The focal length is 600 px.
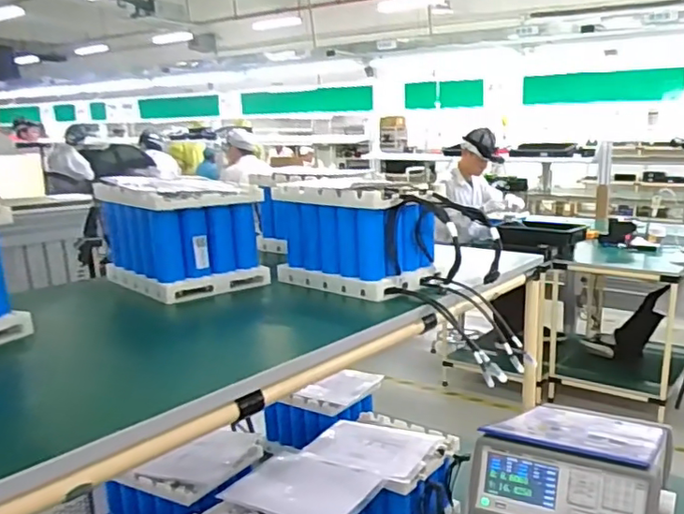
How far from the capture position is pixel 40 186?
2.620m

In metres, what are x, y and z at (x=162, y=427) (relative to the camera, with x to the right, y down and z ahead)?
(-0.159, 0.159, 0.582)

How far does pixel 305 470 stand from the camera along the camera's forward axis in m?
0.996

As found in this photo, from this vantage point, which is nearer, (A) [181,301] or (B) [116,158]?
(A) [181,301]

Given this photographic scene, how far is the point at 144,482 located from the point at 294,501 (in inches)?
10.45

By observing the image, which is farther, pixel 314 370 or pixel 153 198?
pixel 153 198

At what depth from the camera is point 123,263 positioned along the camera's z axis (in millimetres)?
1053

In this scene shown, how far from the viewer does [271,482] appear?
0.997m

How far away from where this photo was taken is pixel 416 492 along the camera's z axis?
99.8 cm

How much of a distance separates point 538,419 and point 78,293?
1.151 meters

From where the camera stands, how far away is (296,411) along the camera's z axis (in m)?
1.345

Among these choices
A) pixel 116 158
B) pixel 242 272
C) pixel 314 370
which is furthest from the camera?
pixel 116 158

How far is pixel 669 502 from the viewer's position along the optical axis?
65.0 centimetres

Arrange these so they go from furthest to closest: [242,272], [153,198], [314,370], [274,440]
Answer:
[274,440], [242,272], [153,198], [314,370]

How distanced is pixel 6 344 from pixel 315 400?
0.638m

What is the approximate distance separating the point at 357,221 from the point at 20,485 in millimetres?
556

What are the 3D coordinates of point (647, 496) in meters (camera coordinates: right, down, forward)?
(0.358, 0.283, 0.632)

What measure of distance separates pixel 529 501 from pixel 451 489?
0.397 m

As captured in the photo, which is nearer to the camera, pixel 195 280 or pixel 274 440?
pixel 195 280

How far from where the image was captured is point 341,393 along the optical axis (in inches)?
52.15

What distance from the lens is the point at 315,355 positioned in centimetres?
72.6

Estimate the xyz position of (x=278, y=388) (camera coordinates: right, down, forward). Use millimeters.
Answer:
(-66, 148, 682)

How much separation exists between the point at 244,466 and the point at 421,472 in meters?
0.320
